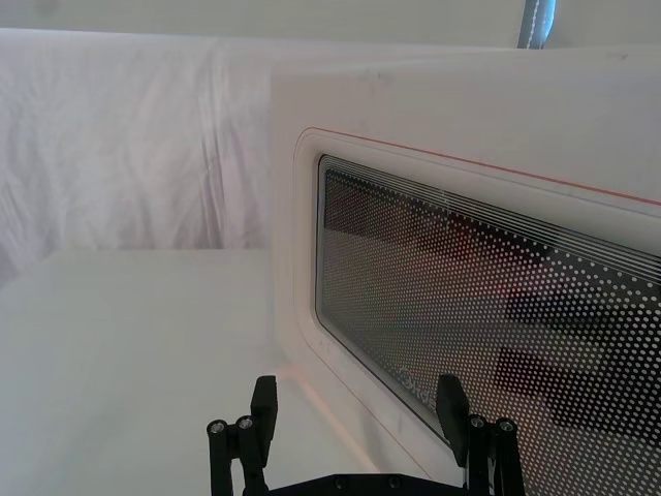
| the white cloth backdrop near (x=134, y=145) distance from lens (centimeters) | 62.6 |
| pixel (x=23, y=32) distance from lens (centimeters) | 57.3 |
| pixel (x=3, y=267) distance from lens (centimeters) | 67.6 |
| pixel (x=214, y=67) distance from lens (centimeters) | 59.8 |
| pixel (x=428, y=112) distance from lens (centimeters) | 16.8 |
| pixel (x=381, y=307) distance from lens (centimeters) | 24.0 |
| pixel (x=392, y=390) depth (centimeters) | 24.2 |
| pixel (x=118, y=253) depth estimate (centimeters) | 60.2 |
